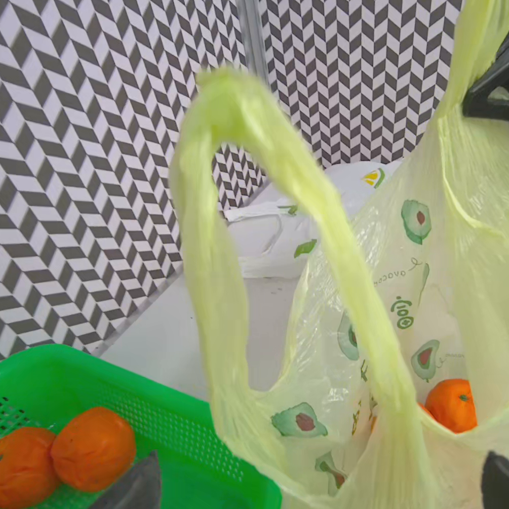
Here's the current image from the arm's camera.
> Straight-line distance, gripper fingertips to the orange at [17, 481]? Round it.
About 39cm
